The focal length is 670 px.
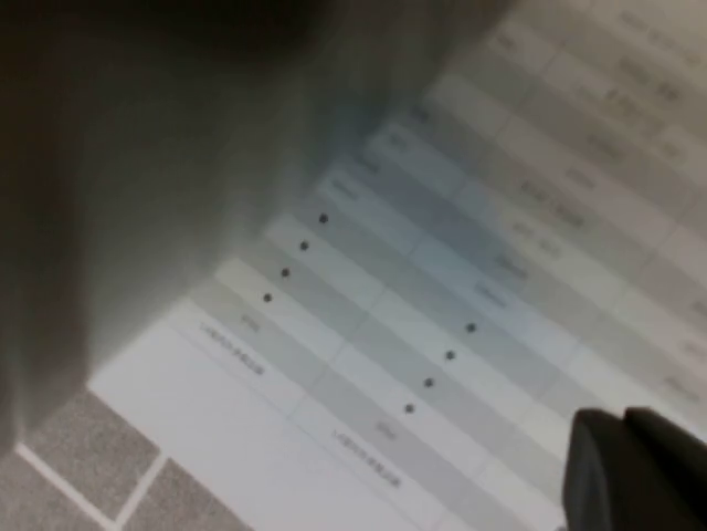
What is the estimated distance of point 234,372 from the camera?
18.3 centimetres

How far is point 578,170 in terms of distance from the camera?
6.51 inches

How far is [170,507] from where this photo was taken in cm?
18.6

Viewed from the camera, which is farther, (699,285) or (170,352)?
(170,352)

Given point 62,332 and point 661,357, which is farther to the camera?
point 62,332

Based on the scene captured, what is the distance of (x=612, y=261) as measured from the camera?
0.164 metres

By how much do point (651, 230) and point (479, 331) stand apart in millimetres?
47

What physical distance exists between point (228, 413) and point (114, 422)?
3.4 cm

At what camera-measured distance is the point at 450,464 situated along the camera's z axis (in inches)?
6.72

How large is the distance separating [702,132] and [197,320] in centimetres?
13.6

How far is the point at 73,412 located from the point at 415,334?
10.1cm

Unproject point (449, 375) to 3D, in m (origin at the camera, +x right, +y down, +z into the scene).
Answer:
(0.025, 0.024, 0.171)

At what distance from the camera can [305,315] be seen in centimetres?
17.9

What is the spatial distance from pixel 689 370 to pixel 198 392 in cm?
12.5

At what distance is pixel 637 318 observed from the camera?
0.533 feet

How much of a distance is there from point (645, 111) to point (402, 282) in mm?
71

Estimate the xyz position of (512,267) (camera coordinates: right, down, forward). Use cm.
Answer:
(4.0, -0.3, 16.9)

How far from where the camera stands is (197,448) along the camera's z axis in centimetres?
18.4

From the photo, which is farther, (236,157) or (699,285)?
(236,157)

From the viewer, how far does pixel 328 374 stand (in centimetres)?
17.7

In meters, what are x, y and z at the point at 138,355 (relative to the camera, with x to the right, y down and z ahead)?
(-0.060, 0.021, 0.188)
